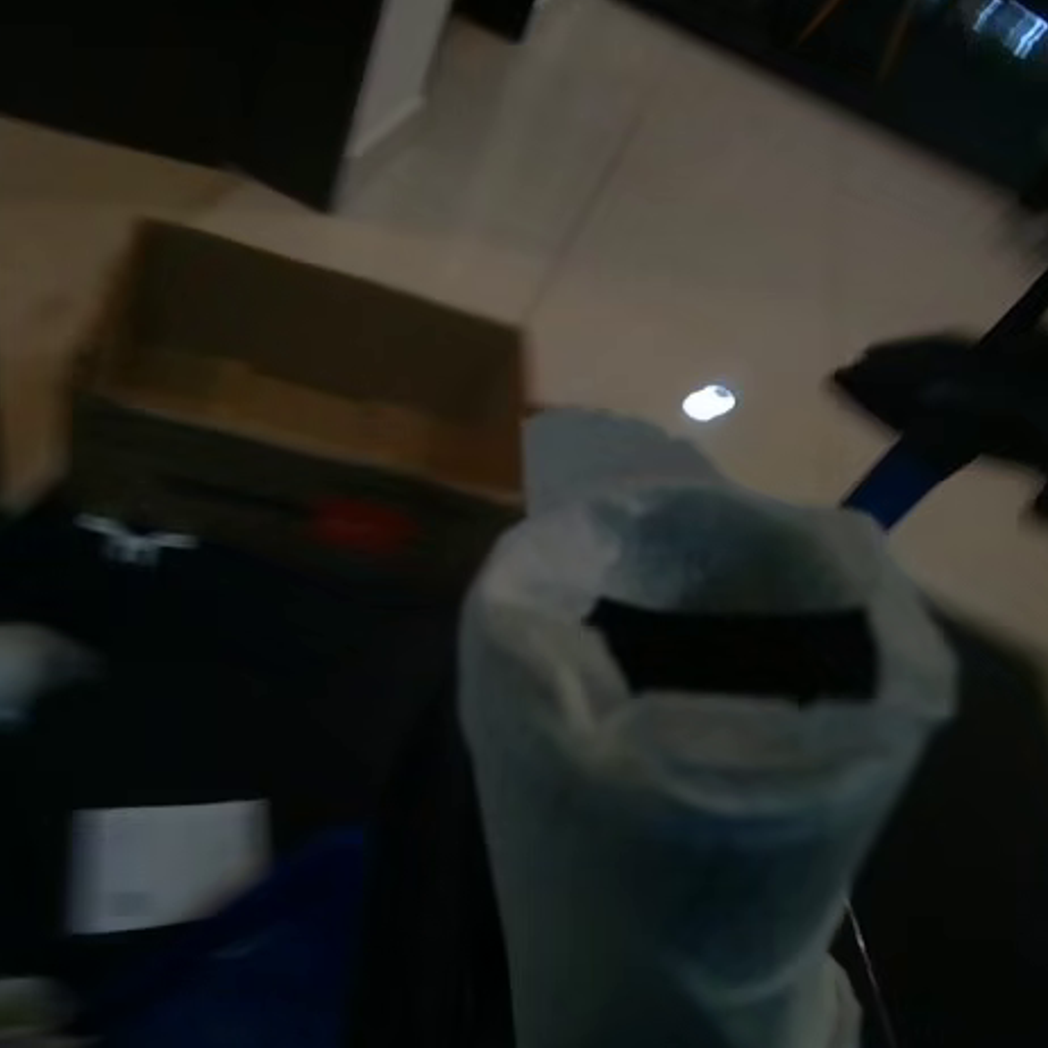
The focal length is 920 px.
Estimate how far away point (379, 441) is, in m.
1.118
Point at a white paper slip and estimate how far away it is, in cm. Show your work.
Position in the image: (153, 867)
Opposite edges: (74, 873), (269, 861)
Size in pixels = sqrt((269 - 74)^2 + (873 - 861)^2) = 195 px
Physical size: about 14.3 cm
Depth = focal length * physical size / size in pixels = 920 * 14.3 / 195 = 67.5 cm
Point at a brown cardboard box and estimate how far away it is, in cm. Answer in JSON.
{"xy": [298, 413], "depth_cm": 110.7}
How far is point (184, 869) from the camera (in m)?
0.710
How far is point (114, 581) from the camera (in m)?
0.857
